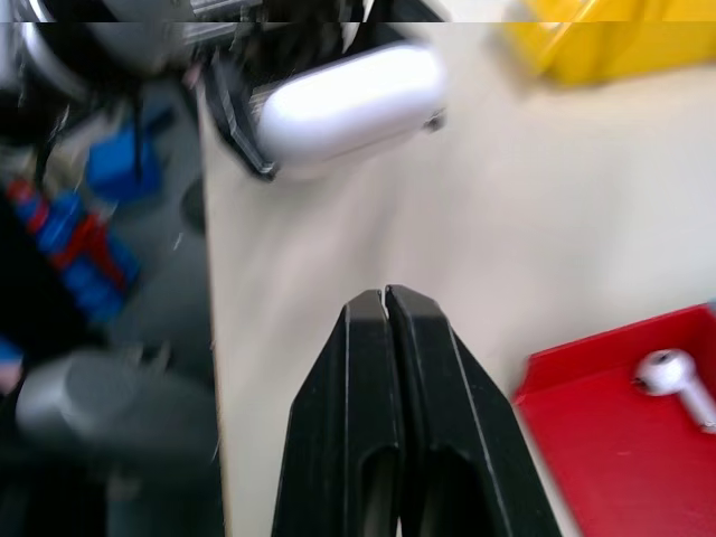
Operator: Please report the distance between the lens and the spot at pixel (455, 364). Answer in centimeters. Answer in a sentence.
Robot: The z-distance from the camera to the spot at pixel (455, 364) is 6.7 centimetres.
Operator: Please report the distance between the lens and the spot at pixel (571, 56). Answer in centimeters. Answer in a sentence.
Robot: The z-distance from the camera to the spot at pixel (571, 56) is 33.5 centimetres.
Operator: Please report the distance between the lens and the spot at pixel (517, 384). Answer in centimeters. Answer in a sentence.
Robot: The z-distance from the camera to the spot at pixel (517, 384) is 21.0 centimetres.
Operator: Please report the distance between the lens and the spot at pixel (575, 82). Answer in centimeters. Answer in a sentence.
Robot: The z-distance from the camera to the spot at pixel (575, 82) is 35.6 centimetres.
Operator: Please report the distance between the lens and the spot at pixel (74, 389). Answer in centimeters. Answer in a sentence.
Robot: The z-distance from the camera to the spot at pixel (74, 389) is 35.9 centimetres.
